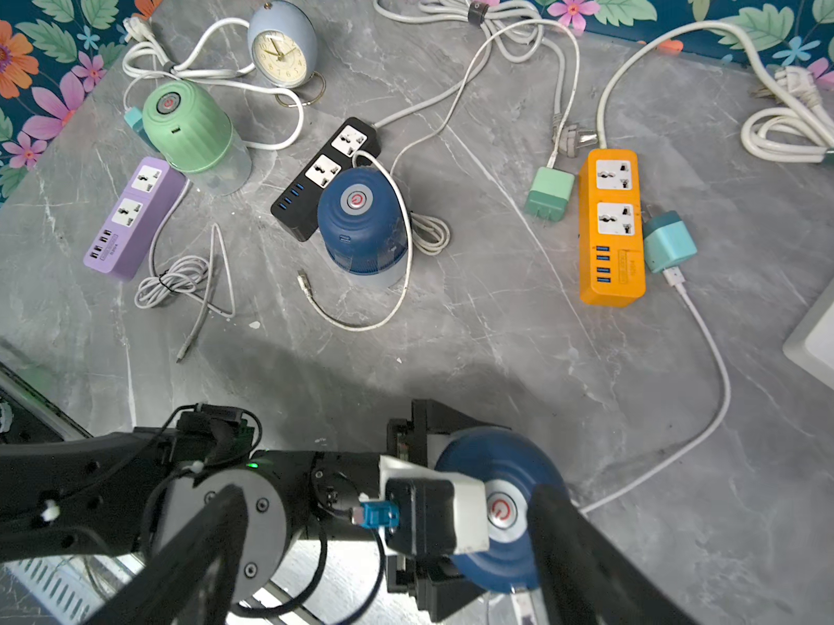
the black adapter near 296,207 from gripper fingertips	14.9 in
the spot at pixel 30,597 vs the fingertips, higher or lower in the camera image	lower
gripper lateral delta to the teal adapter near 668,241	10.9 in to the right
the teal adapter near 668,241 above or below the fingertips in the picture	above
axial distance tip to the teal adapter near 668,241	10.5 in
